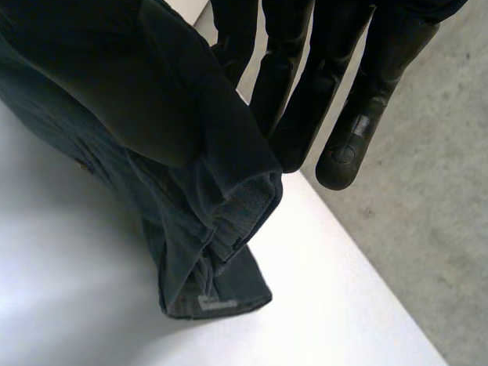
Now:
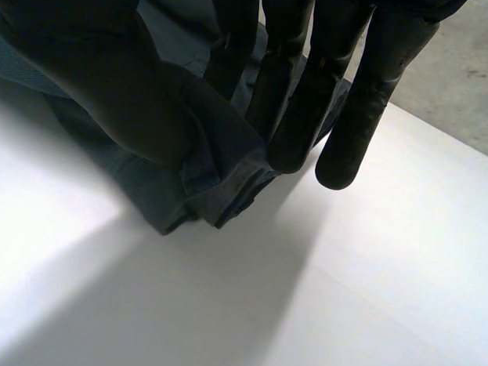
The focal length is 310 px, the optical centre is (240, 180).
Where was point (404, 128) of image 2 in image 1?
[375, 299]
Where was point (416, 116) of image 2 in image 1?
[391, 290]
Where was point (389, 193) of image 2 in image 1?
[335, 357]
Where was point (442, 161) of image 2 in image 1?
[393, 341]
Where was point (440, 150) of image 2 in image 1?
[397, 329]
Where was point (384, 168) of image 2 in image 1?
[340, 333]
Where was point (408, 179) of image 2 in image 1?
[356, 349]
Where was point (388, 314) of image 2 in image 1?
out of view
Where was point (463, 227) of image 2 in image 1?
out of view
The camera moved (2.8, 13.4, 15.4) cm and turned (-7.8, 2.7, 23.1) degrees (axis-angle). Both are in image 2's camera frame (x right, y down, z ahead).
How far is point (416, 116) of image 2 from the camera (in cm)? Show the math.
Same point in image 1: (391, 290)
Lens distortion: small
Without the rotation = (391, 290) rotated by (7.8, -2.7, -23.1) degrees = (391, 183)
Shift in y = 183 - 116 = 67 px
Pixels from centre = 183 - 180 = 3 px
Depth = (focal length * move down - pixels from centre * move ahead) / shift = (310 * 13.4 - 3 * 15.4) / 67 = (4154 - 46.2) / 67 = 4107.8 / 67 = 61.3 cm
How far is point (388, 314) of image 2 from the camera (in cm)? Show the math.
Same point in image 1: out of view, so can't triangulate
Depth by eye: about 30.2 cm
